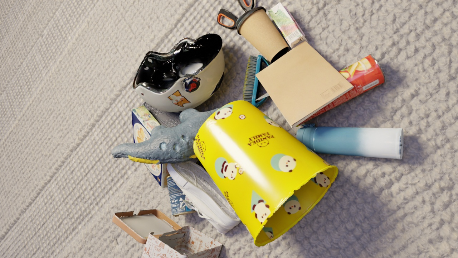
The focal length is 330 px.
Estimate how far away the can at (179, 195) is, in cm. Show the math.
Opposite edges: (169, 176), (176, 216)
Real span across the line of sight ≈ 11.5 cm
Span in pixels = √((176 - 169)² + (216 - 176)²) = 41 px
Depth = focal length × real span / span in pixels = 330 × 11.5 / 41 = 92.6 cm
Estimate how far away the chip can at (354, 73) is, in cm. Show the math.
Opposite edges: (301, 123), (384, 81)
Real span across the line of sight ≈ 20.9 cm
Span in pixels = √((384 - 301)² + (123 - 81)²) = 93 px
Depth = focal length × real span / span in pixels = 330 × 20.9 / 93 = 74.2 cm
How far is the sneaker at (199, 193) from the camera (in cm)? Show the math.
Opposite edges: (179, 162), (229, 230)
Real span across the line of sight ≈ 22.3 cm
Span in pixels = √((229 - 179)² + (230 - 162)²) = 84 px
Depth = focal length × real span / span in pixels = 330 × 22.3 / 84 = 87.6 cm
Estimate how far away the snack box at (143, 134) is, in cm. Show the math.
Opposite edges: (144, 105), (156, 180)
Real span across the line of sight ≈ 22.4 cm
Span in pixels = √((156 - 144)² + (180 - 105)²) = 76 px
Depth = focal length × real span / span in pixels = 330 × 22.4 / 76 = 97.3 cm
